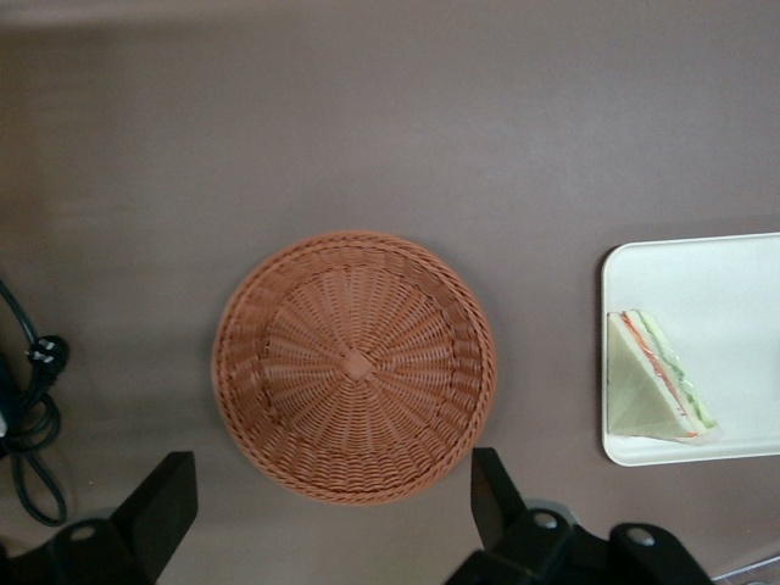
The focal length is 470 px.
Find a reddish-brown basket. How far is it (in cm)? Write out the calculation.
Location: (354, 368)
Edges: (212, 368), (494, 368)
Span in pixels = 494 - 212 = 282 px
Actual span ≈ 29.2 cm
Distance from the camera = focal length · actual span / span in pixels = 470 · 29.2 / 282 = 48.7 cm
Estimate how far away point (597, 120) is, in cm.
51.5
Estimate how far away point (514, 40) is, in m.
0.503
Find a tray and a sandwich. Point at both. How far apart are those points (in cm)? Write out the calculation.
Tray: at (711, 289), depth ≈ 54.3 cm
Sandwich: at (653, 401), depth ≈ 50.9 cm
Gap across the image ≈ 14.9 cm
Depth gap = 54.3 - 50.9 = 3.4 cm
Straight-line distance = √(gap across the image² + depth gap²) = √(14.9² + 3.4²) = 15.3 cm
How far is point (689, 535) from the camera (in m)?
0.587
